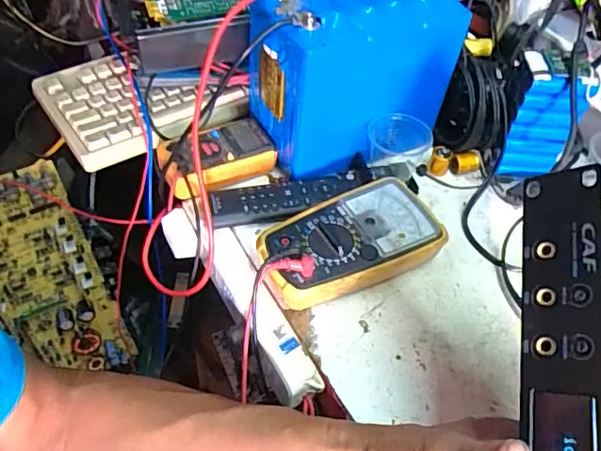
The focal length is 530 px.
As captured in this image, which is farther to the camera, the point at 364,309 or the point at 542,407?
the point at 364,309

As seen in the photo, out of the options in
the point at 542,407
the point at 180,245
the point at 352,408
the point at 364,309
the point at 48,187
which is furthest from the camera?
the point at 48,187

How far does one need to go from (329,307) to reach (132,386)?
174 millimetres

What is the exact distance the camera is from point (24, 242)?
67.1cm

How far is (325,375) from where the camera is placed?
0.431m

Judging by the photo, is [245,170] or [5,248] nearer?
[245,170]

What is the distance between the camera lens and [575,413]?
0.874 feet

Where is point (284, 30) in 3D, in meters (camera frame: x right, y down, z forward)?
(-0.013, -0.166, 0.458)

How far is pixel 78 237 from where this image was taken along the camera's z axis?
70.0 cm

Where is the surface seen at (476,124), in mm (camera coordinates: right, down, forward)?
(186, -107, 567)

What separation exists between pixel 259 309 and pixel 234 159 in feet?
0.530

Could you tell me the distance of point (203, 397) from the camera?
415 millimetres

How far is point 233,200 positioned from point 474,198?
0.255m

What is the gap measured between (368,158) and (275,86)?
0.431 ft

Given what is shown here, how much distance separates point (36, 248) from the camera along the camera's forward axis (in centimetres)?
68.1

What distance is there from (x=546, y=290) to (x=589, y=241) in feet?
0.112

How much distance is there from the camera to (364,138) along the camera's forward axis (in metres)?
0.551

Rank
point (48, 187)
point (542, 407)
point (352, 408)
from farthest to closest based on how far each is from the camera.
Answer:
1. point (48, 187)
2. point (352, 408)
3. point (542, 407)

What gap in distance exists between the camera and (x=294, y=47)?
0.461 m

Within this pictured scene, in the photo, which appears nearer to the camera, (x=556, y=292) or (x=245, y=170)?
(x=556, y=292)

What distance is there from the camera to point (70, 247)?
2.287 feet

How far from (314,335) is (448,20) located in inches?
12.43

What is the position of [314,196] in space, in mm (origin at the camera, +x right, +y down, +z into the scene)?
(14, -29, 535)
